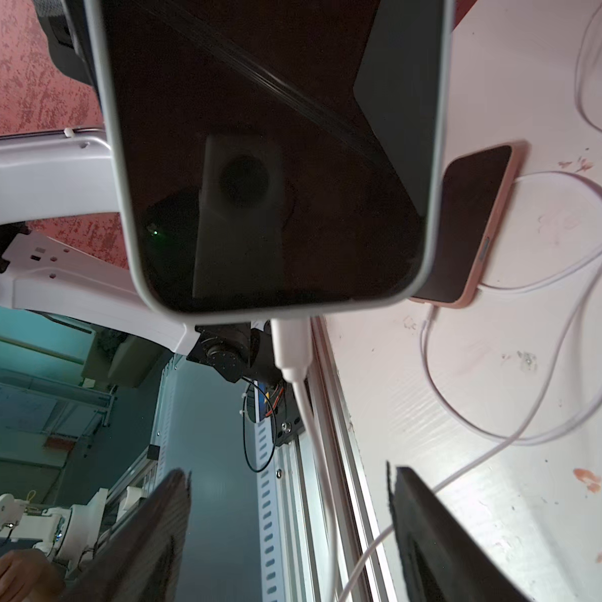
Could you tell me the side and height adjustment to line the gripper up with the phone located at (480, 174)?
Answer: Right 18.2 centimetres, up 4.1 centimetres.
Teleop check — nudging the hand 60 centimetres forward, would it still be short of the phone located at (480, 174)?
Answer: No.
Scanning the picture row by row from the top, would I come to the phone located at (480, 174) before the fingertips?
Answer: Yes.
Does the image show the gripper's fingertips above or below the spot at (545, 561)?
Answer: Above.
